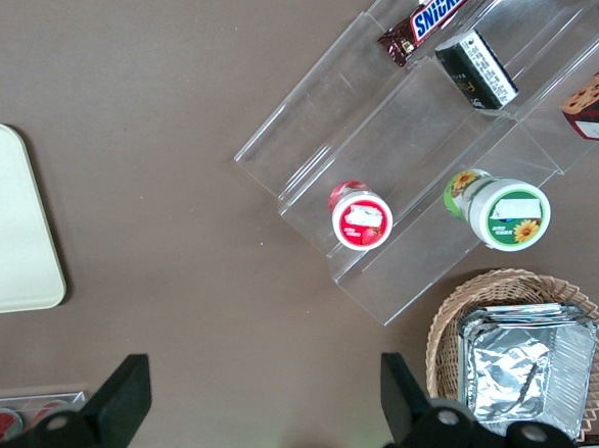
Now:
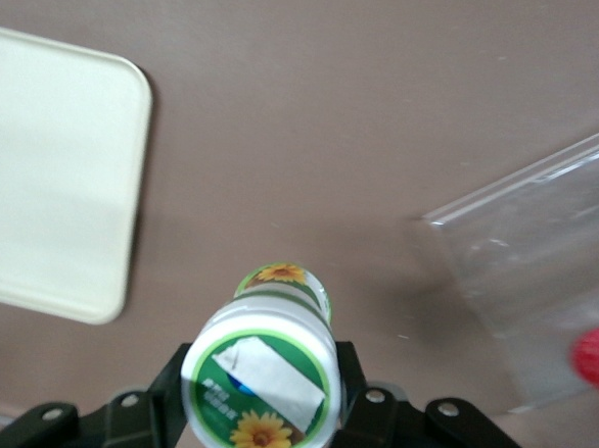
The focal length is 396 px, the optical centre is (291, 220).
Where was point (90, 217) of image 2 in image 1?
[21, 236]
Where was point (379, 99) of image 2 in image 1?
[170, 86]
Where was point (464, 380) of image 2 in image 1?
[317, 259]
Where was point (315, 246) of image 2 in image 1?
[173, 202]
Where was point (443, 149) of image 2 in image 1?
[226, 104]
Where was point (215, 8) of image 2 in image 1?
[38, 66]
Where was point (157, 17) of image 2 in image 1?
[4, 86]
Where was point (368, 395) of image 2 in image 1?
on the gripper
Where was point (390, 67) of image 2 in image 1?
[167, 62]
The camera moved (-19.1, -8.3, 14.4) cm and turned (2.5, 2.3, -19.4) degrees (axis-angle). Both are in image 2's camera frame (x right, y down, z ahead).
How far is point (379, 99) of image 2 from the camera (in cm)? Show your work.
Same point in image 1: (170, 86)
Lens distortion: small
Without the rotation = (170, 86) rotated by (-2.5, -2.3, 19.4) degrees = (203, 69)
Shift in x = 203 − 379 = -176 px
Pixels from centre = 203 − 291 = -88 px
Depth = (focal length × move right − pixels from centre × move ahead) / shift = (396 × (-19.1) − (-88) × 14.4) / (-176) = (-7563.6 − (-1267.2)) / (-176) = -6296.4 / (-176) = 35.8 cm
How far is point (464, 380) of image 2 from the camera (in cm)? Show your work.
Same point in image 1: (317, 259)
Lens distortion: small
Without the rotation = (317, 259) rotated by (-2.5, -2.3, 19.4) degrees = (284, 280)
Shift in x = 284 − 464 = -180 px
Pixels from centre = 284 − 291 = -7 px
Depth = (focal length × move right − pixels from centre × move ahead) / shift = (396 × (-19.1) − (-7) × 14.4) / (-180) = (-7563.6 − (-100.8)) / (-180) = -7462.8 / (-180) = 41.5 cm
